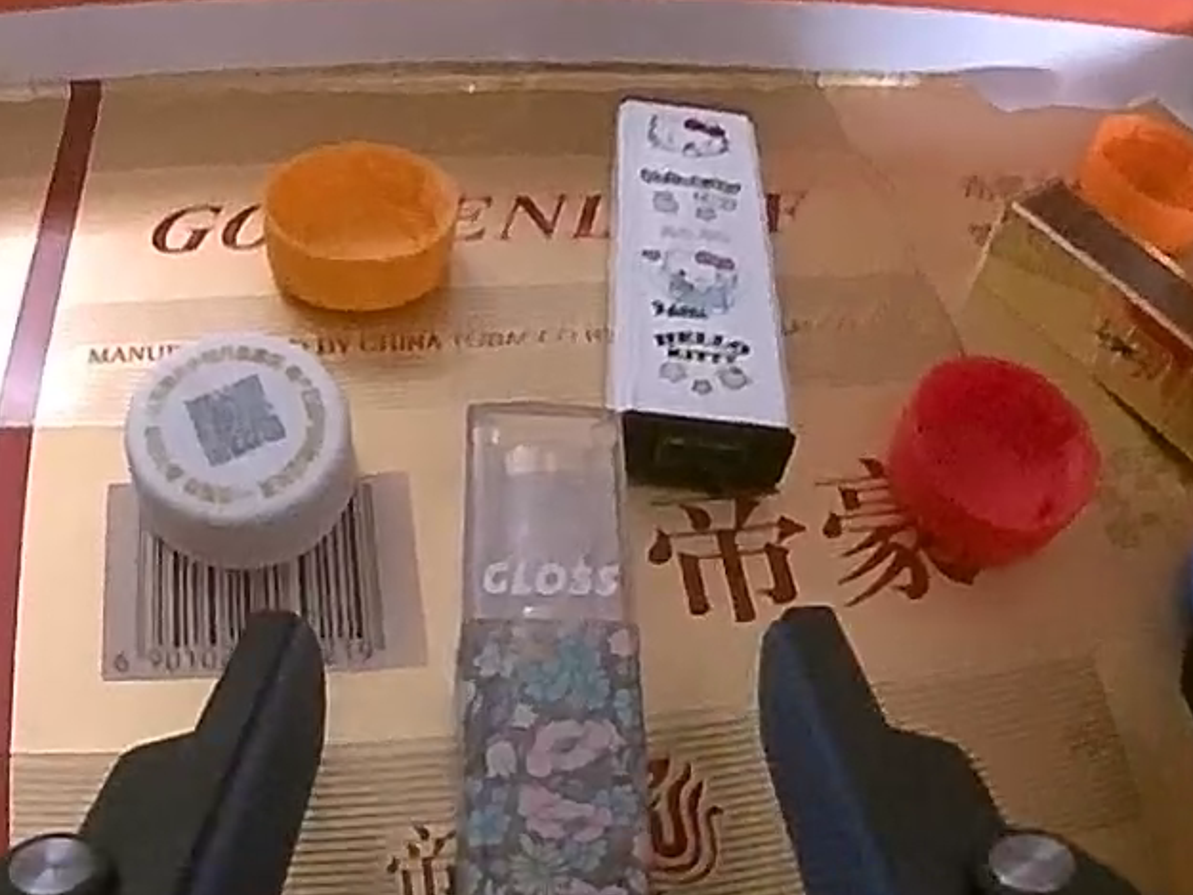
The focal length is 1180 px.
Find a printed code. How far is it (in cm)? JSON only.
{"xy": [174, 617], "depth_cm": 14.1}
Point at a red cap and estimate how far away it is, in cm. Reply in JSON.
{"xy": [991, 453], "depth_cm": 16.1}
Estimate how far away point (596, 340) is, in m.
0.181
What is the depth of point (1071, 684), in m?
0.150
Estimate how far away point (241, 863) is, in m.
0.085
